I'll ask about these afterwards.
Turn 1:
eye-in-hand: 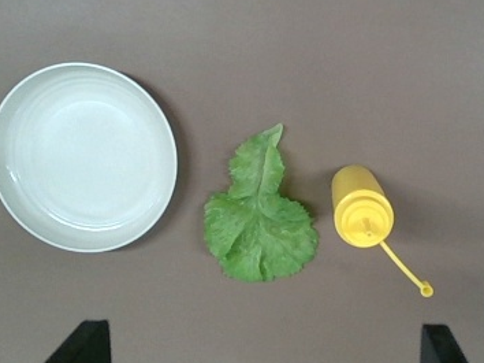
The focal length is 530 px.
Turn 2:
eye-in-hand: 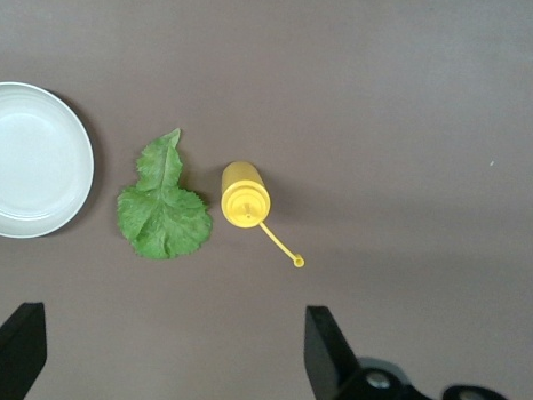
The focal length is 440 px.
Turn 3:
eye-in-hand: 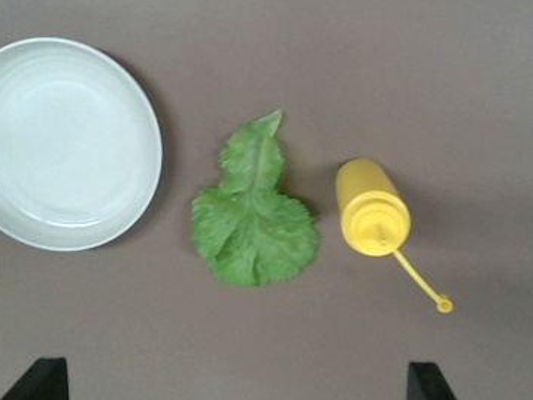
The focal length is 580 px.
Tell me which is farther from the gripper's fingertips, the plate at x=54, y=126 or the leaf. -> the plate
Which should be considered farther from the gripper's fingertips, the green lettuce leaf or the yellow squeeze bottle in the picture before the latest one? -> the green lettuce leaf
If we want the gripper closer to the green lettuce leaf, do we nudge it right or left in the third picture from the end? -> left
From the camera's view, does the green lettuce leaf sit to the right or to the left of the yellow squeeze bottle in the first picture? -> left
